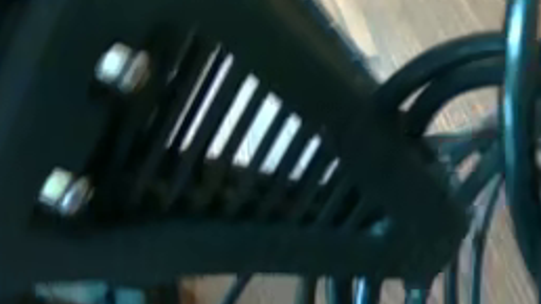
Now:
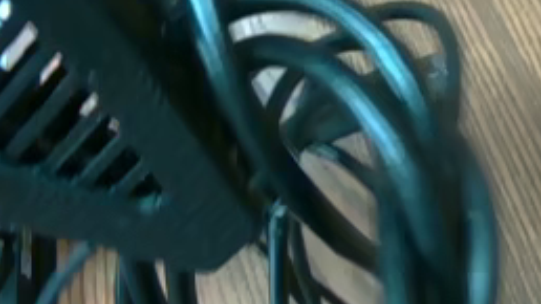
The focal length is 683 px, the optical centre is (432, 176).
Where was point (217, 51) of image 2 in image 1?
moved
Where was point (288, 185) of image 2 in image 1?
moved
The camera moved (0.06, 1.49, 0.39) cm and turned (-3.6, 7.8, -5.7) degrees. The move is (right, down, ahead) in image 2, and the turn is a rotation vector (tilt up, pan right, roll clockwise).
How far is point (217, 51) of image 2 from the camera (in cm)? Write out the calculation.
Match in image 1: it moved, so can't triangulate
Depth by eye: about 9.7 cm
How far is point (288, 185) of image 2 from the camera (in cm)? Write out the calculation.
Match in image 1: it moved, so can't triangulate
Depth by eye: about 10.5 cm
